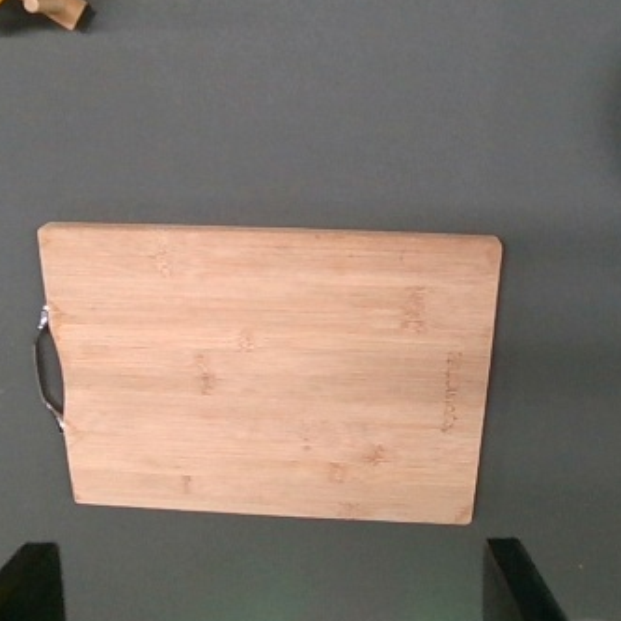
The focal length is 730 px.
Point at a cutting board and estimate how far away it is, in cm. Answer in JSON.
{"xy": [291, 372], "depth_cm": 54.7}
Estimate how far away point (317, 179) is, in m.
0.506
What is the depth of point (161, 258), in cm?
52.2
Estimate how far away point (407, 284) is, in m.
0.515
